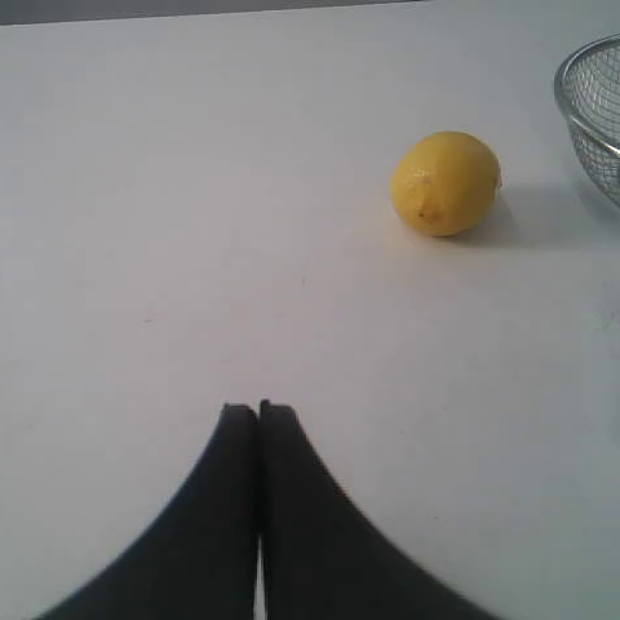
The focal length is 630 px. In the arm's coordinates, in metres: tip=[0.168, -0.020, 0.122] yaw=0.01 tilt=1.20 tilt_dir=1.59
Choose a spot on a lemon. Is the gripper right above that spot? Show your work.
Lemon: at (446, 182)
Where the gripper would land: below the image
Gap right in the image ≈ 0.101 m
Gap up in the image ≈ 0.218 m
Image right, in the arm's axes = (cos(yaw), sin(yaw)) = (cos(0.01), sin(0.01)) = (1.000, 0.010)
Image up, in the arm's axes = (-sin(yaw), cos(yaw)) = (-0.010, 1.000)
Move = gap right · image right + gap up · image up = 0.101 · (1.000, 0.010) + 0.218 · (-0.010, 1.000) = (0.099, 0.219) m
New position = tip + move = (0.168, -0.020) + (0.099, 0.219) = (0.267, 0.199) m
Length of the move = √(0.099² + 0.219²) = 0.240 m
Lined up (within 0.02 m)? 0.240 ≥ 0.02, so no
